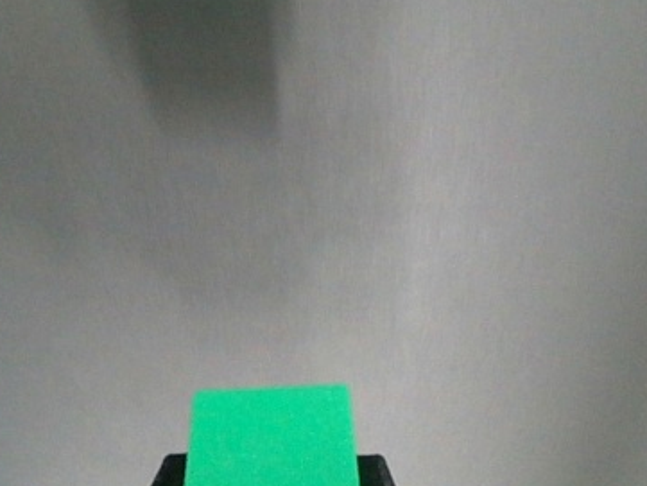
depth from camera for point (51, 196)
The camera is 224mm from point (51, 196).

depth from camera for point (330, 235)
The camera is 233mm from point (330, 235).

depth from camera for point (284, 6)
The camera is 185mm from point (284, 6).

